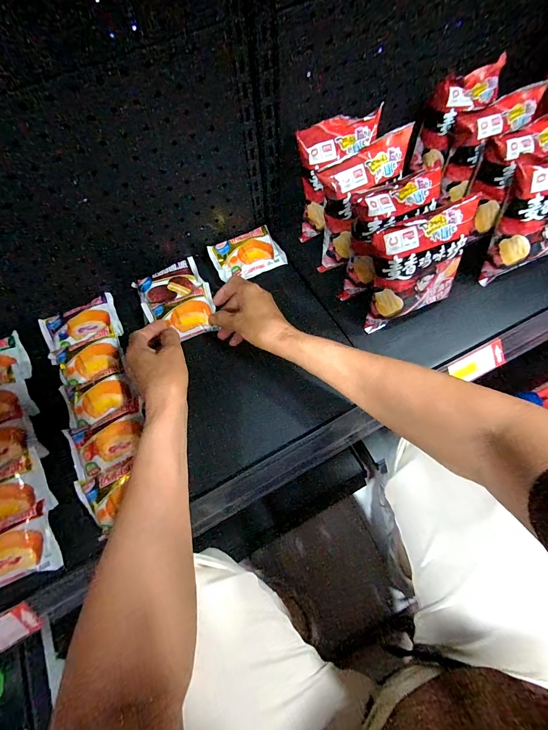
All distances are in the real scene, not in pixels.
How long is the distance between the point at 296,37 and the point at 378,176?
22.7 centimetres

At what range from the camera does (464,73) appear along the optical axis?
45.2cm

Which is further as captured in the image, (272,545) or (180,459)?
(272,545)

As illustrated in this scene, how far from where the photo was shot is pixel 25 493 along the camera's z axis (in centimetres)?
38.3

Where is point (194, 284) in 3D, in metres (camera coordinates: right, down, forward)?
(-0.128, -0.128, 0.509)

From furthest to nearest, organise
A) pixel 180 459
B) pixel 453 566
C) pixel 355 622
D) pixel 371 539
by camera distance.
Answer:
1. pixel 371 539
2. pixel 355 622
3. pixel 453 566
4. pixel 180 459

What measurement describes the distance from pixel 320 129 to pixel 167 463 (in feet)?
1.526

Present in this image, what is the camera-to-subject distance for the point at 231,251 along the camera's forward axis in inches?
20.74

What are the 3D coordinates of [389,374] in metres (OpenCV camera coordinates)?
(0.116, 0.009, 0.321)

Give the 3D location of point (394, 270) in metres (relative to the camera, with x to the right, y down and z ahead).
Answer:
(0.146, -0.114, 0.384)

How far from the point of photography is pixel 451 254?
389 mm

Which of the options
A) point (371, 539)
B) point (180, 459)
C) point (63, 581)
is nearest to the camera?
point (180, 459)

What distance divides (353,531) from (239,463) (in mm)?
394

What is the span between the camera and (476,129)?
43.2 centimetres

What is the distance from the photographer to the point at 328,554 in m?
0.679

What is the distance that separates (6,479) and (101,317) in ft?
0.780

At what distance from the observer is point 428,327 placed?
57.1 centimetres

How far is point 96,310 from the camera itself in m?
0.481

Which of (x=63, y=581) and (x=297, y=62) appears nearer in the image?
(x=63, y=581)

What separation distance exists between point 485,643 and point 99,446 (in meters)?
0.482

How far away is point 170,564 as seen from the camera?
0.871 ft

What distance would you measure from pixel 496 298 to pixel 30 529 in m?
0.744

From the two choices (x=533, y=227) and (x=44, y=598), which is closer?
(x=44, y=598)
